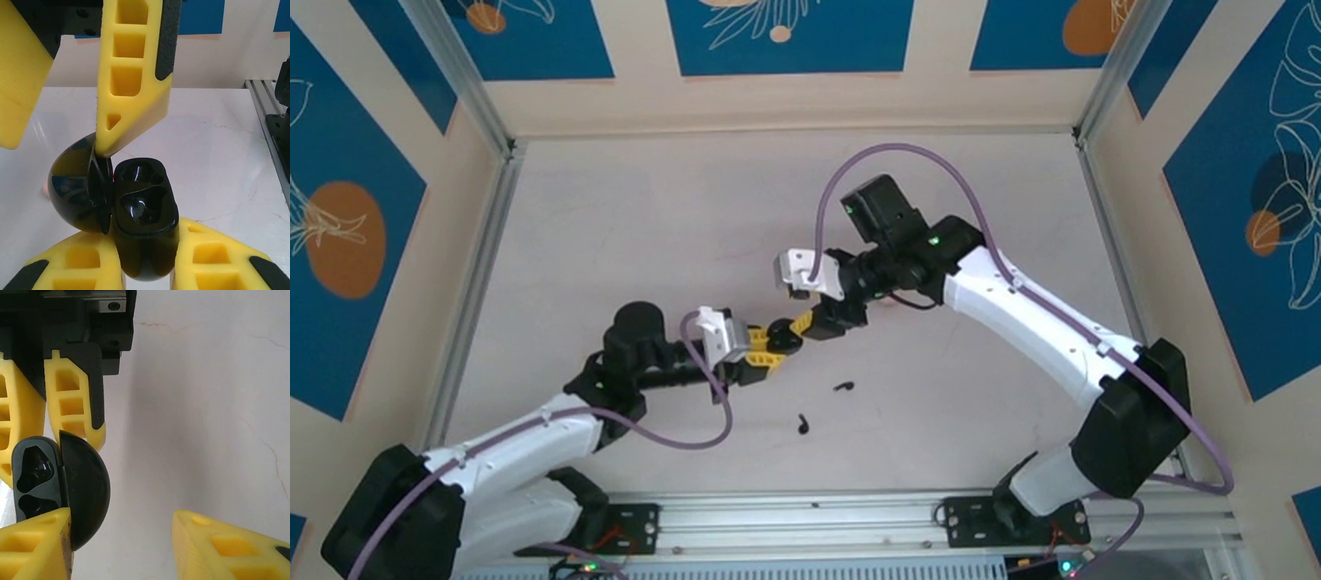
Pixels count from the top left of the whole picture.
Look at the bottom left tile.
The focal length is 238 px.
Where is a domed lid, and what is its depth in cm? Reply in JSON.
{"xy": [88, 483], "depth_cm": 9.1}
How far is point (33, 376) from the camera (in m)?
0.125
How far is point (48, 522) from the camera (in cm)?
7.9
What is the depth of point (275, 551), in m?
0.060
